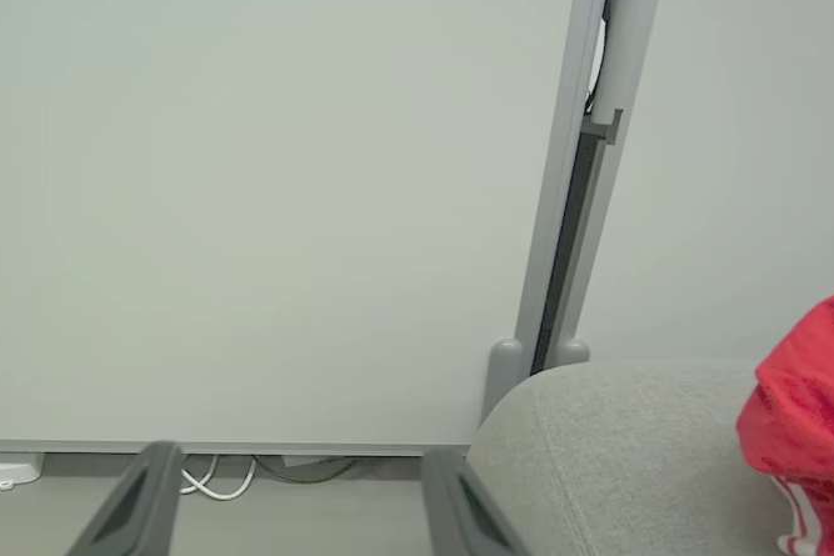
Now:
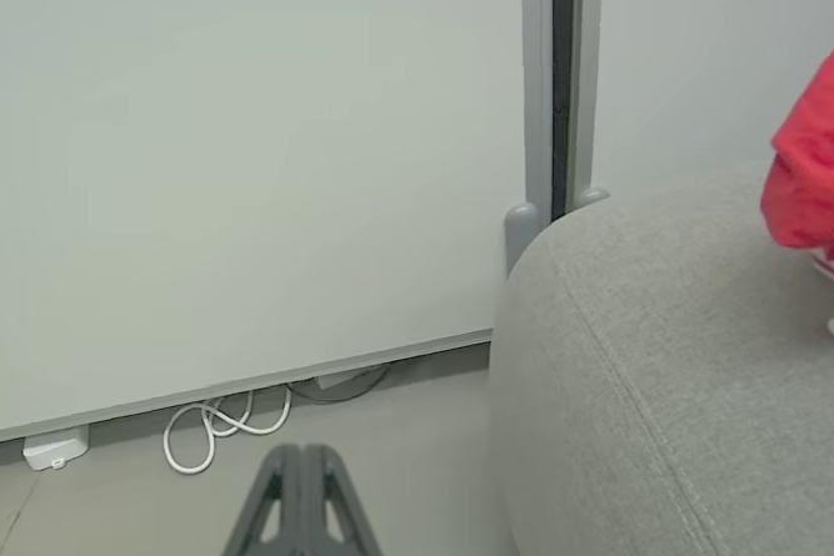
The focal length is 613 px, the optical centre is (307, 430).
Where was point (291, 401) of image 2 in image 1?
[255, 473]
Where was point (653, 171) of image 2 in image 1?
[632, 337]
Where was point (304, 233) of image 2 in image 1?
[305, 320]
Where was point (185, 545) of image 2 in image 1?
out of view
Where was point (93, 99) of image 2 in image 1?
[135, 154]
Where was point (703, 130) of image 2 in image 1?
[682, 311]
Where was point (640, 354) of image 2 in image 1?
[607, 525]
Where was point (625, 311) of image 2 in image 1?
[598, 479]
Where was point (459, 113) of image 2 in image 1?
[470, 247]
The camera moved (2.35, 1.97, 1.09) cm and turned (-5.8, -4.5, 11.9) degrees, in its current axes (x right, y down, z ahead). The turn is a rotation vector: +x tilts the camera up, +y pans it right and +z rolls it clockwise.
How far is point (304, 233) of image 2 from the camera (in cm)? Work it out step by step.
Match in image 1: (305, 320)
Lens distortion: small
Corrected for the turn = (305, 320) rotated by (5.8, 4.5, -11.9) degrees = (324, 253)
Disparity in x = 324 - 304 = 20 px
Pixels from centre = 324 - 307 = 17 px
Depth = (focal length * move right - pixels from centre * move ahead) / disparity = (613 * 2.35 - 17 * 1.09) / 20 = (1440.55 - 18.53) / 20 = 1422.02 / 20 = 71.1 cm
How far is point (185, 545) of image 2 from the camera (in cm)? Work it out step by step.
Match in image 1: out of view, so can't triangulate
Depth by eye ~ 75.0 cm
